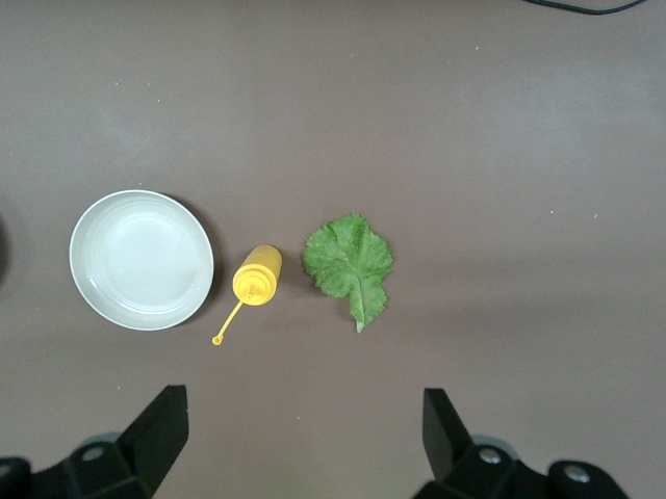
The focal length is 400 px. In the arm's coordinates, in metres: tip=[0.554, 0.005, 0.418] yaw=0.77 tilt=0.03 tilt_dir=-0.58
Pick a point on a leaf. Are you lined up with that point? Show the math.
Leaf: pixel (348, 259)
Where the gripper would land: (323, 253)
Gap right in the picture ≈ 0.034 m
Gap up in the picture ≈ -0.008 m
Picture right, in the arm's axes = (cos(yaw), sin(yaw)) = (cos(0.77), sin(0.77)) = (0.718, 0.696)
Picture up, in the arm's axes = (-sin(yaw), cos(yaw)) = (-0.696, 0.718)
Move = gap right × picture right + gap up × picture up = 0.034 × (0.718, 0.696) + (-0.008) × (-0.696, 0.718) = (0.030, 0.018) m
New position = tip + move = (0.554, 0.005) + (0.030, 0.018) = (0.584, 0.023) m
Distance to move = √(0.030² + 0.018²) = 0.035 m
Lined up (within 0.02 m)? 0.035 ≥ 0.02, so no
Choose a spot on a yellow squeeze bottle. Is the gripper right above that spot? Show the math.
Yellow squeeze bottle: pixel (255, 280)
Where the gripper would land: (323, 253)
Gap right in the picture ≈ -0.071 m
Gap up in the picture ≈ -0.010 m
Picture right, in the arm's axes = (cos(yaw), sin(yaw)) = (cos(0.77), sin(0.77)) = (0.718, 0.696)
Picture up, in the arm's axes = (-sin(yaw), cos(yaw)) = (-0.696, 0.718)
Move = gap right × picture right + gap up × picture up = -0.071 × (0.718, 0.696) + (-0.010) × (-0.696, 0.718) = (-0.044, -0.057) m
New position = tip + move = (0.554, 0.005) + (-0.044, -0.057) = (0.510, -0.052) m
Distance to move = √((-0.044)² + (-0.057)²) = 0.072 m
Lined up (within 0.02 m)? 0.072 ≥ 0.02, so no
